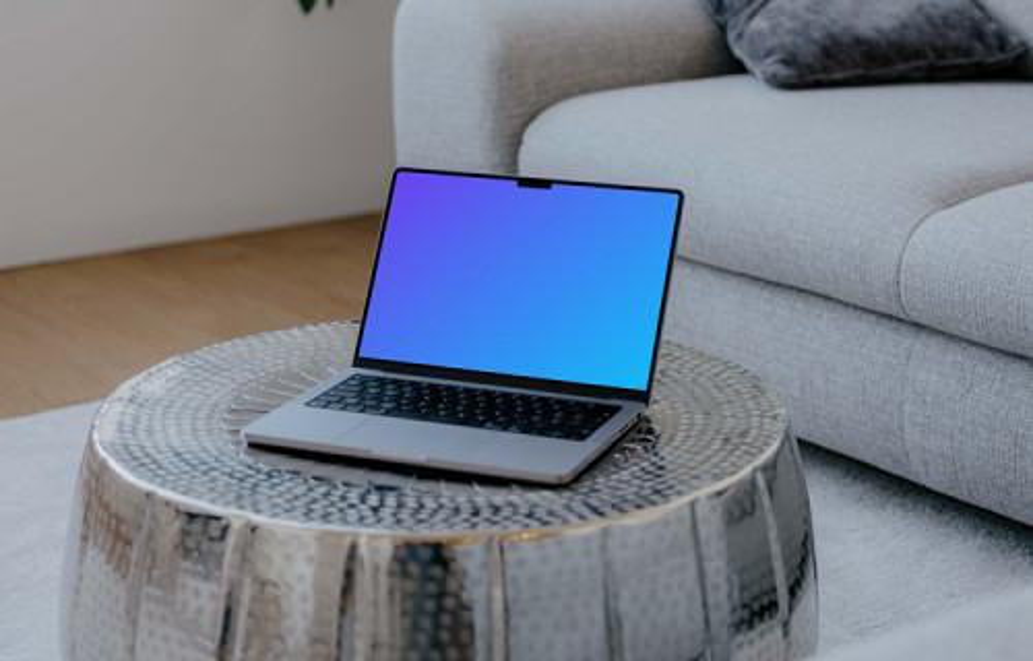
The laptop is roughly 0.3 m across.
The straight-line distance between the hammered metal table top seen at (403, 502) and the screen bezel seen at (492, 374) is 0.3 m.
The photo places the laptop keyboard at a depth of 2.0 m.
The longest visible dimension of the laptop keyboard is 0.3 m.
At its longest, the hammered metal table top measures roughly 0.6 m.
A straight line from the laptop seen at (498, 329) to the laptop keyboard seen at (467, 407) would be 0.1 m long.
